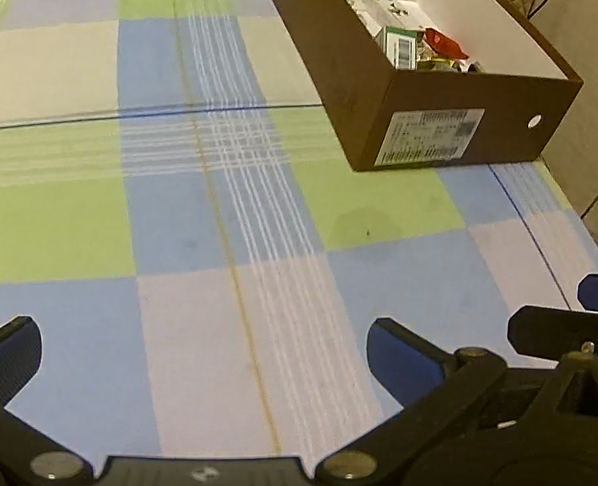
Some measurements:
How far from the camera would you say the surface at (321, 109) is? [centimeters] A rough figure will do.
I'd estimate 50 cm.

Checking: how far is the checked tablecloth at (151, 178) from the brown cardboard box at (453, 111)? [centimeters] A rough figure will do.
About 27 cm, straight-line.

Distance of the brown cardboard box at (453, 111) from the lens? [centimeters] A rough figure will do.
Roughly 42 cm.

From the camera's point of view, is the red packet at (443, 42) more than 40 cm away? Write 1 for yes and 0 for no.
1

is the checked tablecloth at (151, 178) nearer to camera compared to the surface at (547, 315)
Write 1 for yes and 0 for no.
0

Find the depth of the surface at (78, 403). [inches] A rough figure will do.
About 11 in from the camera.

